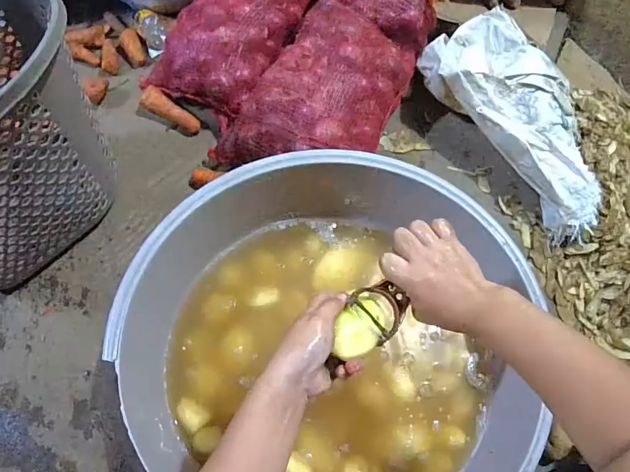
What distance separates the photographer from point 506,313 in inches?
14.82

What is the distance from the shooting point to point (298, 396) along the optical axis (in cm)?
37.2

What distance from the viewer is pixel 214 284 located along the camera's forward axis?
2.186ft

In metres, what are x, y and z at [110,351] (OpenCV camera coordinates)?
(-0.252, 0.139, 0.492)

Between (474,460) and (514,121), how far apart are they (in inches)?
23.15

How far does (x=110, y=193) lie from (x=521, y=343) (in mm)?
700

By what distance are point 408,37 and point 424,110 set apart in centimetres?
17.1

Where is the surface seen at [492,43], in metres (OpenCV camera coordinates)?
(0.383, -0.427, 0.855)

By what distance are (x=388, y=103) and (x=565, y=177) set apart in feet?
1.181

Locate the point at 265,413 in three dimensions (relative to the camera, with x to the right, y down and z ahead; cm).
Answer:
(-4.2, 14.9, 35.4)

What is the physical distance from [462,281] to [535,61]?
2.301 ft

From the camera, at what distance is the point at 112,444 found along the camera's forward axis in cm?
61.2

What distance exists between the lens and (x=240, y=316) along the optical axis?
0.641m

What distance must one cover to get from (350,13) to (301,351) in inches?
26.90

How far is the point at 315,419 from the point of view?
1.898 feet

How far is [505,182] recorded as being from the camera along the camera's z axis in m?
0.862

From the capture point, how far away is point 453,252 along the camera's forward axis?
41.8cm

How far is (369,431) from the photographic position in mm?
580
